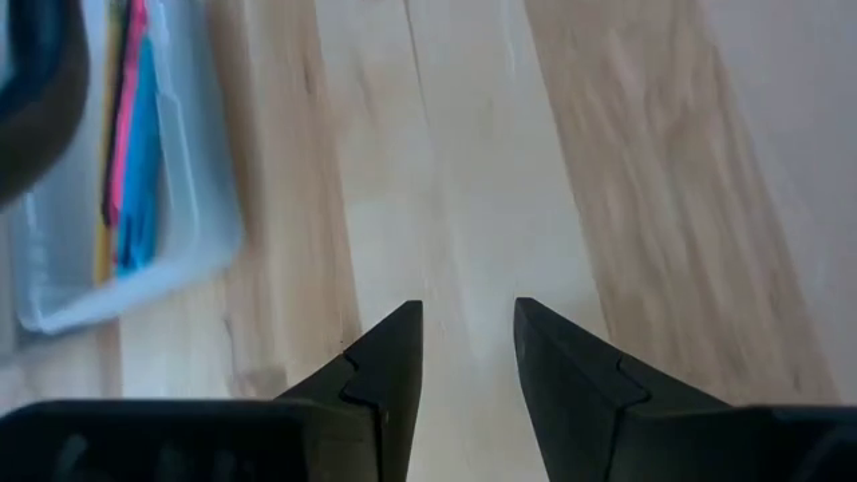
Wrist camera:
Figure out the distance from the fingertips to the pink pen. That's about 22.7 cm.
